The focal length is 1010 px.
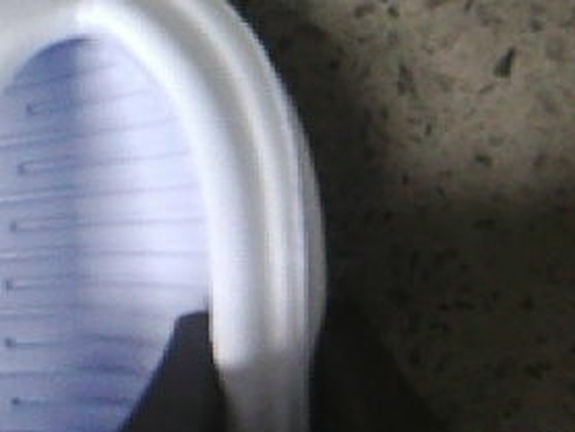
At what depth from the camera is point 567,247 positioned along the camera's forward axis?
125 millimetres

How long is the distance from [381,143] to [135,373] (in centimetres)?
4.4

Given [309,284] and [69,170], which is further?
[69,170]

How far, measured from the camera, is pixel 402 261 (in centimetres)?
13.5

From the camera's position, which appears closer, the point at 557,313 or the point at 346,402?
the point at 346,402

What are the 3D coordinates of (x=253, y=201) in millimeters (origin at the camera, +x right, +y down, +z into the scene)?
(-4, -2, 107)

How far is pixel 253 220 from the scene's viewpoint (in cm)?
10.7

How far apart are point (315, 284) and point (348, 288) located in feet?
0.10

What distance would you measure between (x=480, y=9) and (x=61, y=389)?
0.250ft

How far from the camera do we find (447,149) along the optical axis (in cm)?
13.1

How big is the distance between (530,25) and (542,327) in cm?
3.7

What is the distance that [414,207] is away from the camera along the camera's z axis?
0.13 metres

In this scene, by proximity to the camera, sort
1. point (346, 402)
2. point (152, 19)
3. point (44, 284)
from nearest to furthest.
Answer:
point (346, 402) < point (152, 19) < point (44, 284)

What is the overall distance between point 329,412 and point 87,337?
0.05 metres

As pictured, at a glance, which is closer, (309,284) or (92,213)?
(309,284)

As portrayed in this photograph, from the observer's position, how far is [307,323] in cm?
10.6

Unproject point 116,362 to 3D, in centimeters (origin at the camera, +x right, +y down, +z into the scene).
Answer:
(-2.3, 1.9, 13.6)

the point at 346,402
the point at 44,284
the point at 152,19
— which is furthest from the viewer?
the point at 44,284

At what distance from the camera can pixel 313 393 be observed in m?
0.11

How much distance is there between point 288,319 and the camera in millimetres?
104

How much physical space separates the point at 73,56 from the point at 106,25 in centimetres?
1.2

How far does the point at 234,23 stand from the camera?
0.12m

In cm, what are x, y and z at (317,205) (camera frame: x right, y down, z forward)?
(0.3, -0.1, 11.7)
